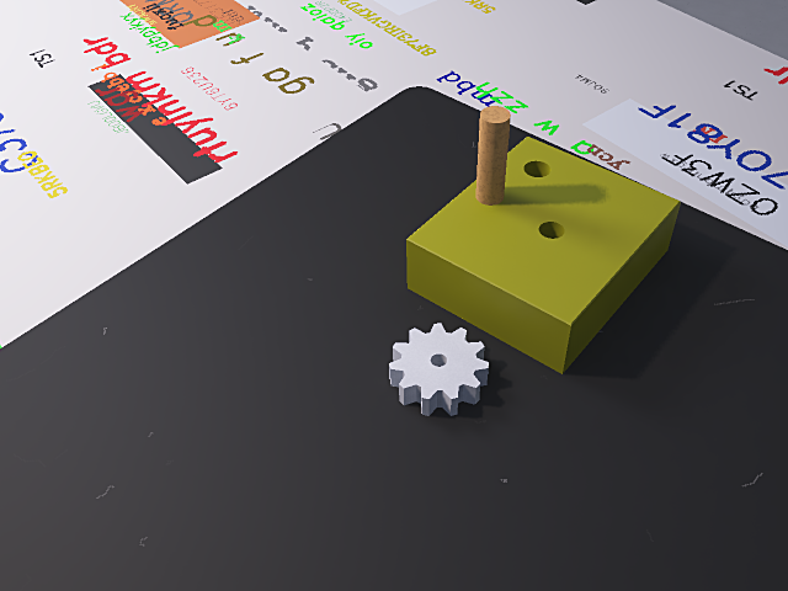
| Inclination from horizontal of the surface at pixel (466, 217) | 0° |
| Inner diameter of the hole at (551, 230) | 11mm |
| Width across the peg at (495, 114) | 13mm |
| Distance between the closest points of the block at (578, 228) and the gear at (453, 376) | 12mm |
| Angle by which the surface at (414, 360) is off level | 0° |
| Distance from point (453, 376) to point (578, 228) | 88mm |
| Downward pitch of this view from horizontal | 46° |
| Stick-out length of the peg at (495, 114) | 44mm |
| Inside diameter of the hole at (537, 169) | 13mm |
